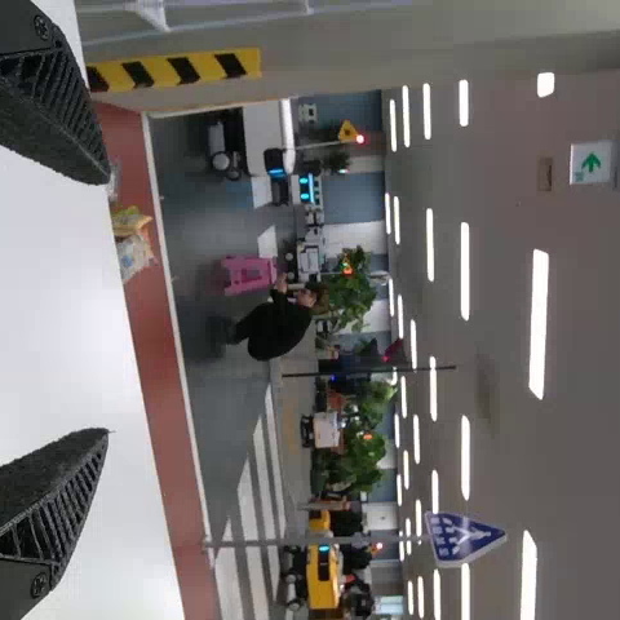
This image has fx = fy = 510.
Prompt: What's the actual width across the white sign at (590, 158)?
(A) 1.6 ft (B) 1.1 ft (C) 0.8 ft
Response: (C) 0.8 ft

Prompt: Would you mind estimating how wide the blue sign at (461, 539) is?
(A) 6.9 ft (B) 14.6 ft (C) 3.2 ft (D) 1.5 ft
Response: (D) 1.5 ft

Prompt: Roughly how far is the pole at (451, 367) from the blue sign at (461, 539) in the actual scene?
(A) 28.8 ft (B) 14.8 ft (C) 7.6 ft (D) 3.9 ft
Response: (B) 14.8 ft

